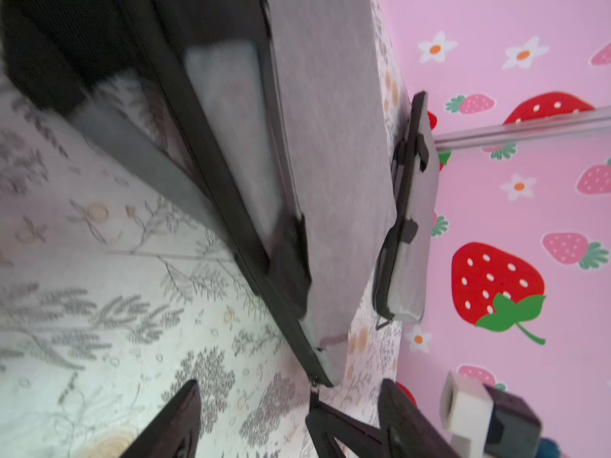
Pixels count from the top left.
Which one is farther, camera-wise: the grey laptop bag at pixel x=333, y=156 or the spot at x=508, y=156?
spot at x=508, y=156
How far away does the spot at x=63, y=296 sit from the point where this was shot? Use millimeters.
117
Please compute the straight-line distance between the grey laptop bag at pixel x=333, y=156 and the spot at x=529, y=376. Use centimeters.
61.0
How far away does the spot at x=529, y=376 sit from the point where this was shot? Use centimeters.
53.3
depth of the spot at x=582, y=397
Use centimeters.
49.0
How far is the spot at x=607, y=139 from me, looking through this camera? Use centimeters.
58.7
